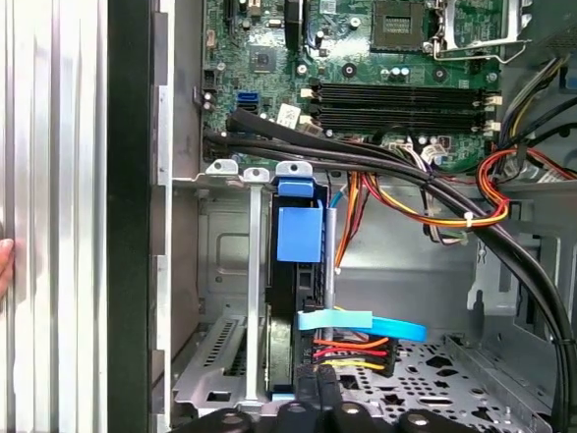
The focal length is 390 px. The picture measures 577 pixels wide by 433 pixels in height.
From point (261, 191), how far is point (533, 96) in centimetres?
25.9

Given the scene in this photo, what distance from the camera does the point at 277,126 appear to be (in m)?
0.256

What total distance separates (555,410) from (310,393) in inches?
6.55

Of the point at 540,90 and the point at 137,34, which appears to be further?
the point at 540,90

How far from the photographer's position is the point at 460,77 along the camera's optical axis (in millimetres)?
321

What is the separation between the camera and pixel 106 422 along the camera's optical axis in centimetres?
17.5

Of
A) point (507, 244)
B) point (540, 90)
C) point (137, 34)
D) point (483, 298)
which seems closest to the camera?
point (137, 34)

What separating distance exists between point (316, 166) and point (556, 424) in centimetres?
19.7

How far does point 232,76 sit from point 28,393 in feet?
1.113

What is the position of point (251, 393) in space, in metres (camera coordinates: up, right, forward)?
(-0.090, -0.019, 0.194)

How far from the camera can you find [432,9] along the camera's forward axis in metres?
0.318

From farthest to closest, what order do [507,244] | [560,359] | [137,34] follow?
1. [507,244]
2. [560,359]
3. [137,34]

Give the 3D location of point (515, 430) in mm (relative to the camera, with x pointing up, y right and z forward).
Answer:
(-117, 124, 205)

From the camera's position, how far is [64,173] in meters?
0.344

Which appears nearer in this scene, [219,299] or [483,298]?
[483,298]

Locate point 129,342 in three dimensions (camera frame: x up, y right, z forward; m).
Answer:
(-0.057, -0.072, 0.173)

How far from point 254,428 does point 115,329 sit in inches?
3.81

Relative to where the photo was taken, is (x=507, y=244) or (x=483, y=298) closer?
(x=507, y=244)

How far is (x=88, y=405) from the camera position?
350 mm

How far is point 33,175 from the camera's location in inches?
13.52

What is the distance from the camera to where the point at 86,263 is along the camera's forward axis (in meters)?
0.346

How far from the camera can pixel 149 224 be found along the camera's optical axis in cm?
17.2

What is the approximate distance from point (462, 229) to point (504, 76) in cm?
14.0
